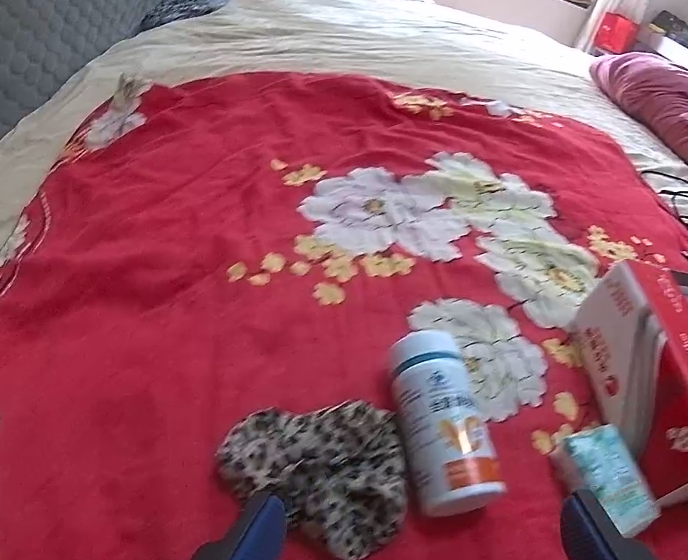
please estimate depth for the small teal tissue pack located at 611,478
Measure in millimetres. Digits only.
224
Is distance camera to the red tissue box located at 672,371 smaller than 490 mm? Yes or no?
yes
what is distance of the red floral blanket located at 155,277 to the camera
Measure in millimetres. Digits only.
344
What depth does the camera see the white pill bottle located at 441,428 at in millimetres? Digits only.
233
